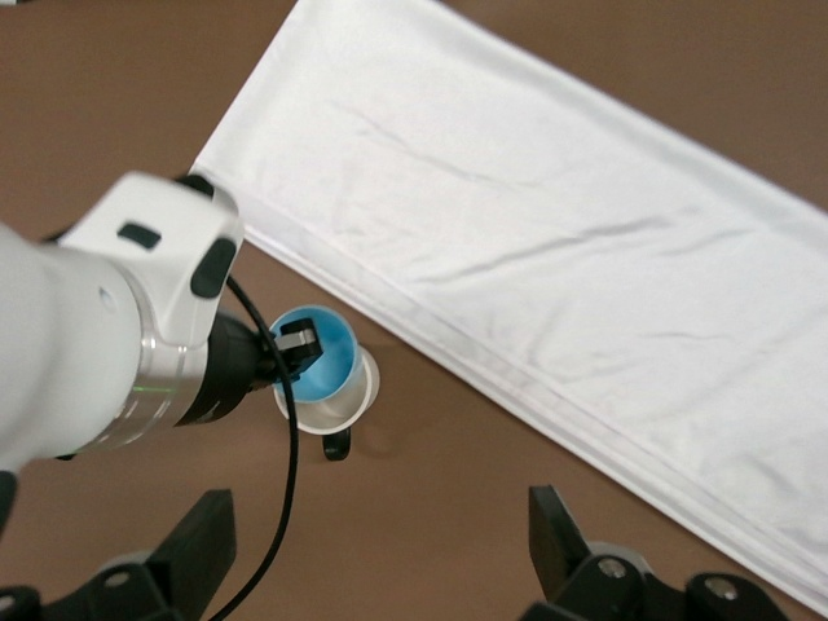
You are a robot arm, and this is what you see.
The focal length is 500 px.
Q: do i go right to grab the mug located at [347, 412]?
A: no
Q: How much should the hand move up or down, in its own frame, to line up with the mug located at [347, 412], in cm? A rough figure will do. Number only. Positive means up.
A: -7
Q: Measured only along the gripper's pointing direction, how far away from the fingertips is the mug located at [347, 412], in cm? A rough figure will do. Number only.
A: 31
